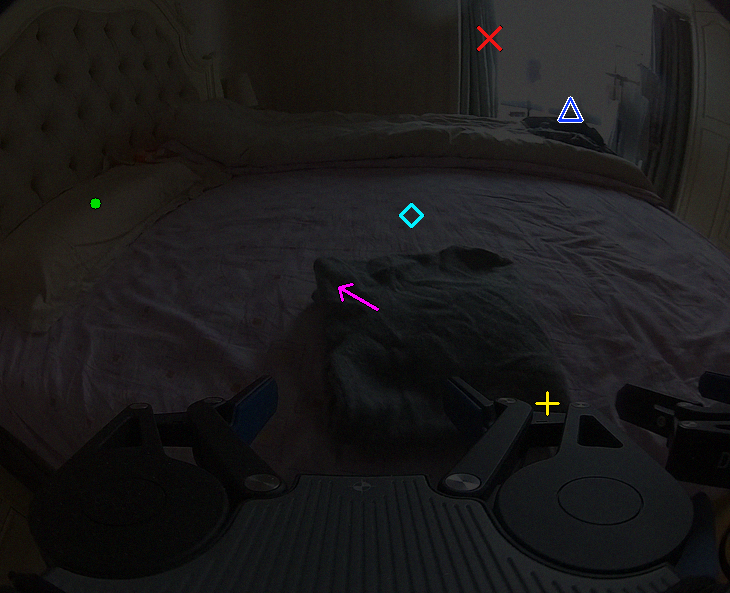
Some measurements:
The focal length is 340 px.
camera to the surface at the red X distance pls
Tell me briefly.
72.3 in or so.
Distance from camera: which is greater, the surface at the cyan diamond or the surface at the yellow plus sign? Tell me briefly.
The surface at the cyan diamond is further away.
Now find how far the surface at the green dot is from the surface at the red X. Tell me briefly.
approx 106.2 in
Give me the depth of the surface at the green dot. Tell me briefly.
The depth is 21.2 in.
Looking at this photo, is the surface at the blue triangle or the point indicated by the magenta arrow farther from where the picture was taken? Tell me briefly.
I'd go with the surface at the blue triangle.
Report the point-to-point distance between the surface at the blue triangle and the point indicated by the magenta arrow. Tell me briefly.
About 112.0 in, straight-line.
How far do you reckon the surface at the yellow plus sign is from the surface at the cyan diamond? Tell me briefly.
I'd say 16.5 in.
